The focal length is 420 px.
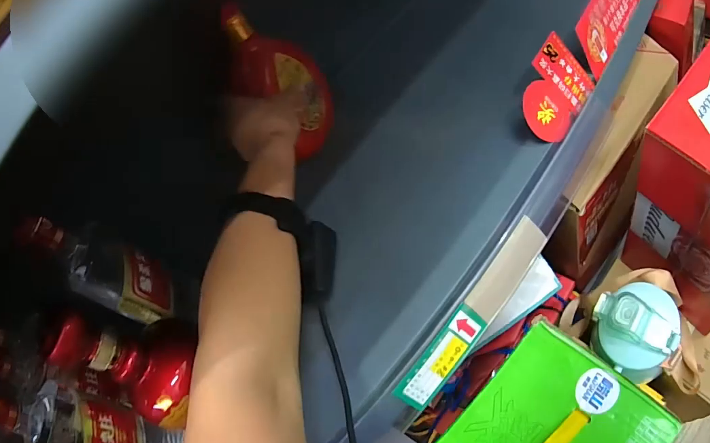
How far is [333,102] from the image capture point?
535 millimetres

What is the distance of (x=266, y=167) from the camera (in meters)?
0.350

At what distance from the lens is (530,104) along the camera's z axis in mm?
371

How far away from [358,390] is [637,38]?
530 millimetres

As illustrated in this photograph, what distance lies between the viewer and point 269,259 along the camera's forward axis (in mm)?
294

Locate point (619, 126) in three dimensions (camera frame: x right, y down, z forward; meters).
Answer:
(0.334, -0.125, 0.447)

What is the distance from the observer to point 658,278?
34.6 cm

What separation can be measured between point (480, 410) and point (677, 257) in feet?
0.967

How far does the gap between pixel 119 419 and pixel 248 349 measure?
0.209 metres

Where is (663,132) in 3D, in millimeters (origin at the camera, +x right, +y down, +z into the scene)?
(280, -85, 299)

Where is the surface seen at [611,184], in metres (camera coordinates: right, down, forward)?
(0.320, -0.050, 0.455)

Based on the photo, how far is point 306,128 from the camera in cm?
49.6

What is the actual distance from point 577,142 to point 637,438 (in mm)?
286

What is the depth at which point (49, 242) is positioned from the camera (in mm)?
315

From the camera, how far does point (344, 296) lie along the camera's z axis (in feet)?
1.315

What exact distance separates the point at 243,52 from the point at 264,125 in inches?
3.93

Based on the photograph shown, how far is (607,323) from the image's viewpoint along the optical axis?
345mm
